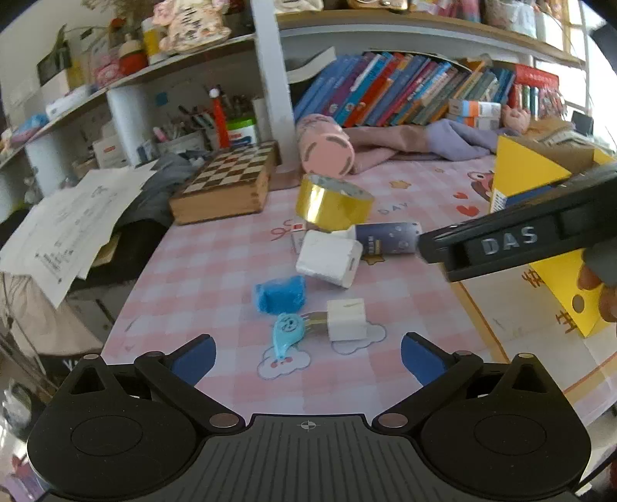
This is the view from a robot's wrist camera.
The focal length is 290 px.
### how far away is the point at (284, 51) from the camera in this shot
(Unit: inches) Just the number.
25.9

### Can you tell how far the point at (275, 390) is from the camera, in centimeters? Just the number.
19.7

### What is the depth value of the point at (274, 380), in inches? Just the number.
8.1

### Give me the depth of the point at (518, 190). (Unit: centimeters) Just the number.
25.5

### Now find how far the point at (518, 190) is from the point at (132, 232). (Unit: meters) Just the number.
0.550

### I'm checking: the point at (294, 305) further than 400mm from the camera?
nope

